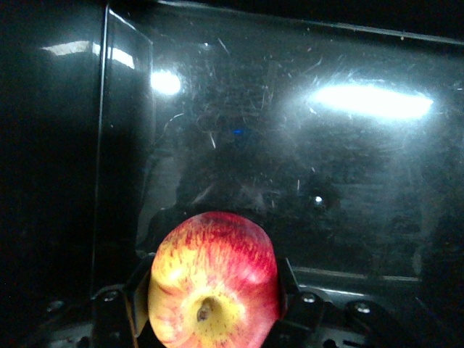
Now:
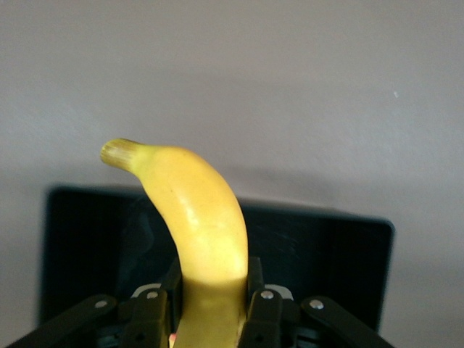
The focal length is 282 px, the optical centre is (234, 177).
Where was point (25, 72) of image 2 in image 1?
out of view
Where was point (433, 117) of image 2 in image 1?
out of view
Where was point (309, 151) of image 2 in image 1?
out of view
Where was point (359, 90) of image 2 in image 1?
out of view
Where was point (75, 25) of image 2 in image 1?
out of view
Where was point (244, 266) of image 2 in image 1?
moved
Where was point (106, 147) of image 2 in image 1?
out of view
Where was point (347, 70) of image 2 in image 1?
out of view
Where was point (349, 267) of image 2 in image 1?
out of view
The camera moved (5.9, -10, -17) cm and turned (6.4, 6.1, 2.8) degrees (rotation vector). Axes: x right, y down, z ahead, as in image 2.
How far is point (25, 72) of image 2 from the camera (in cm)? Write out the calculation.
Same point in image 1: out of view, so can't triangulate
Depth ≈ 32.9 cm
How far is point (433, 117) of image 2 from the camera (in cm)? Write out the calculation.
Same point in image 1: out of view, so can't triangulate
Depth ≈ 35.8 cm
